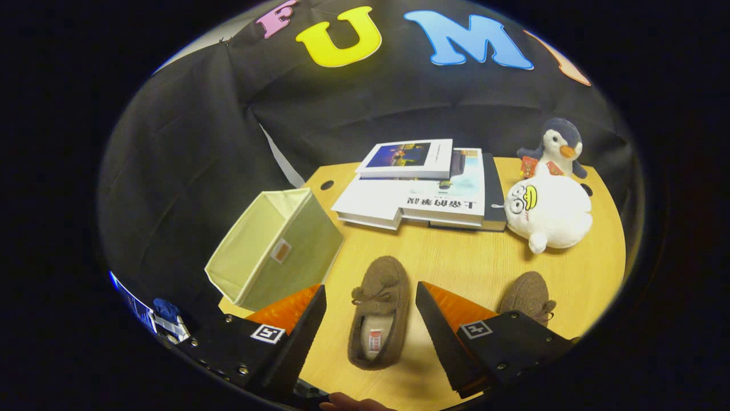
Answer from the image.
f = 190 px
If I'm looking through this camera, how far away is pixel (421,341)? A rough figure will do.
22 centimetres
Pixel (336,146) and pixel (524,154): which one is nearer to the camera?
Pixel (524,154)
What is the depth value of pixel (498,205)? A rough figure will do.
32 centimetres
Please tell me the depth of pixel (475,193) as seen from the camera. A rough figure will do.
32 centimetres
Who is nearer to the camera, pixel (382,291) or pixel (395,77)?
Pixel (382,291)
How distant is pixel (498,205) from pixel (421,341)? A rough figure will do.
32 centimetres
